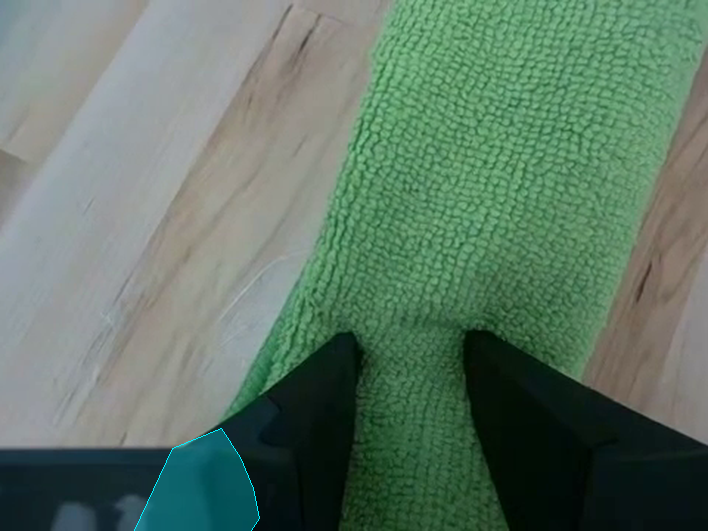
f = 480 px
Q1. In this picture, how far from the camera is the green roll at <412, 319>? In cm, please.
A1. Roughly 10cm.

